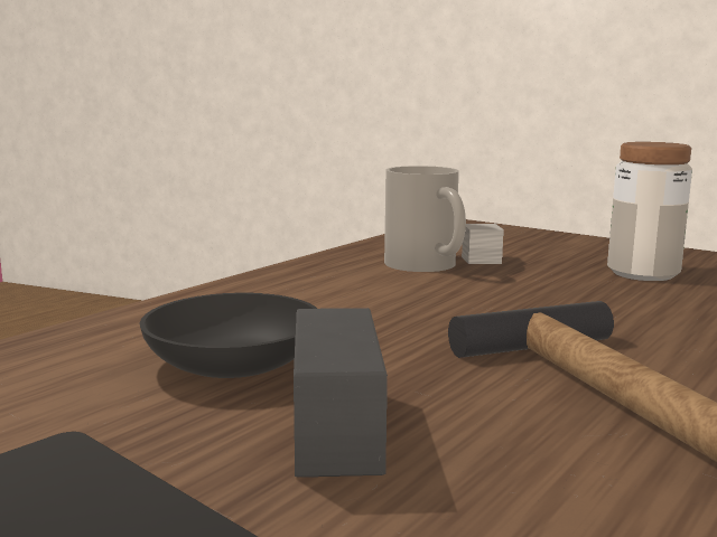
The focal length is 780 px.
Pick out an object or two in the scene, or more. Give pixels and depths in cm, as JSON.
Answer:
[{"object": "bowl", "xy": [224, 329], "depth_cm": 52.4}, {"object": "mug", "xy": [422, 218], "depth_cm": 70.5}, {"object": "block", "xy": [338, 394], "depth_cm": 34.2}, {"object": "hammer", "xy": [592, 364], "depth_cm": 44.0}]

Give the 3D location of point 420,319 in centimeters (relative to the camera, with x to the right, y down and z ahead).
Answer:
(4.6, 3.8, 57.9)

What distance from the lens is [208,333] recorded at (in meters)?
0.518

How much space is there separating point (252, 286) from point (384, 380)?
0.338m

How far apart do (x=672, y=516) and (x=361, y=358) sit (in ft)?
0.481

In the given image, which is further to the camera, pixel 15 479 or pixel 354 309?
pixel 354 309

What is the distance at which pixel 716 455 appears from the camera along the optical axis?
1.169 feet

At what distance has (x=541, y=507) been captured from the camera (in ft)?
1.081

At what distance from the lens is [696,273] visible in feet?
2.356

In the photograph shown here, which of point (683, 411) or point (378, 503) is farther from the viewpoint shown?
point (683, 411)

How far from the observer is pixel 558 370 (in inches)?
18.93

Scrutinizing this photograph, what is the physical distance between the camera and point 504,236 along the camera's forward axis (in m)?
0.874

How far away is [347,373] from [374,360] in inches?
0.74

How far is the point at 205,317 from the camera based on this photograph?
0.524m

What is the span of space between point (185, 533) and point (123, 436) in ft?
0.360

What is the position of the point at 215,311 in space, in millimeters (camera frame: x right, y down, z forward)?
(-97, 29, 529)

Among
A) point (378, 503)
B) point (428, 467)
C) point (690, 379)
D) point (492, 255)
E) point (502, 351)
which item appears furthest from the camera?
point (492, 255)

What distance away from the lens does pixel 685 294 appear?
0.649 meters
